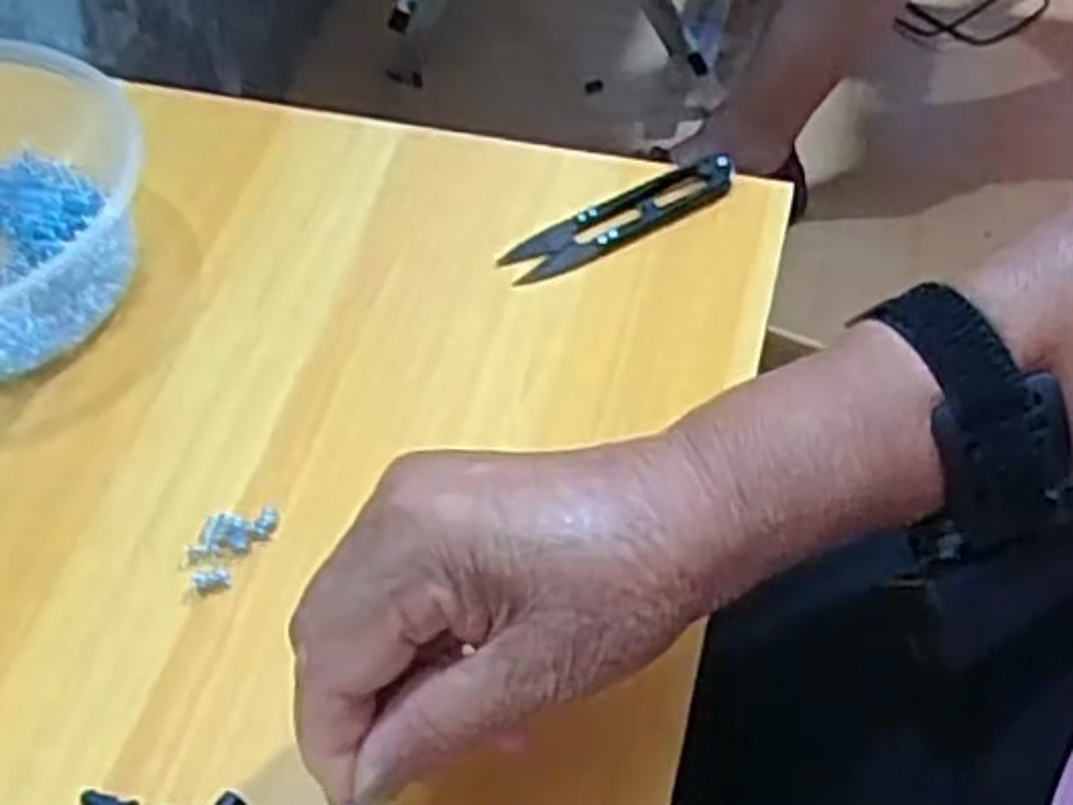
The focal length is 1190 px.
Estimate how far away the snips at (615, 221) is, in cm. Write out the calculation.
Opposite edges: (500, 267), (726, 158)
Actual span ≈ 10.1 cm
Span in pixels = √((726 − 500)² + (267 − 158)²) = 251 px
Depth = focal length × actual span / span in pixels = 1190 × 10.1 / 251 = 47.9 cm
